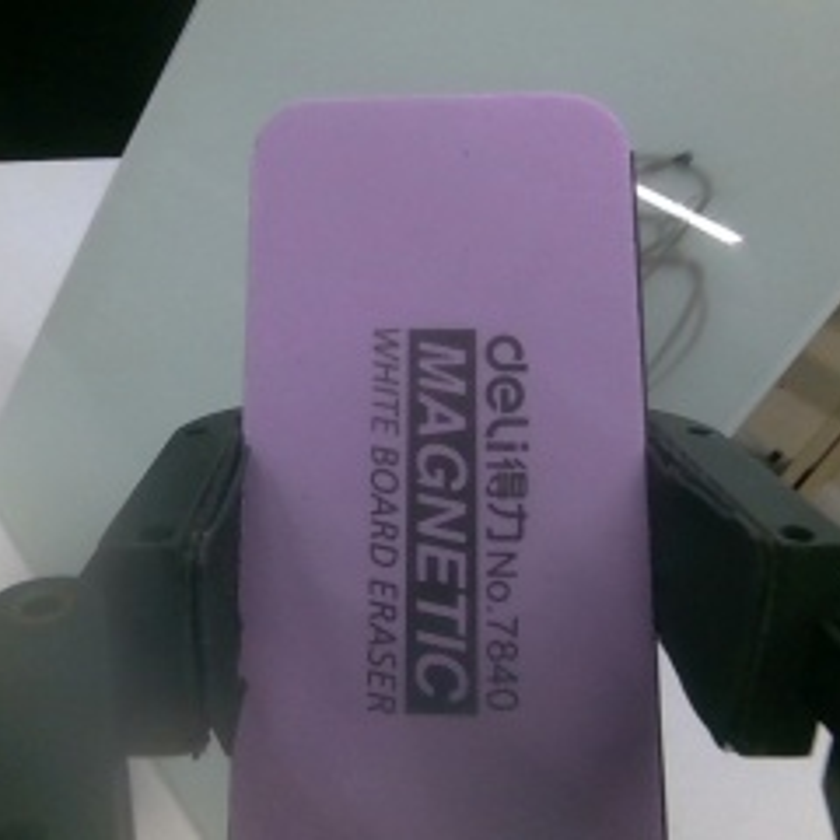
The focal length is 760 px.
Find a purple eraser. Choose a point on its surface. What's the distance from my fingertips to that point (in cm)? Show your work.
Where the fingertips would meet: at (430, 463), depth ≈ 11.2 cm
Purple eraser: at (449, 715), depth ≈ 8.5 cm
Forward = object depth − fingertip depth = 8.5 − 11.2 = -2.7 cm
Right of the fingertips ≈ 0.0 cm
Down from the fingertips ≈ 2.7 cm
Total distance = √(forward² + right² + down²) = √((-2.7)² + 0.0² + 2.7²) = 3.8 cm
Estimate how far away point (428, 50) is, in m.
0.201
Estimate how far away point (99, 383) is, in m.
0.265
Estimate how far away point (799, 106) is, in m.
0.152
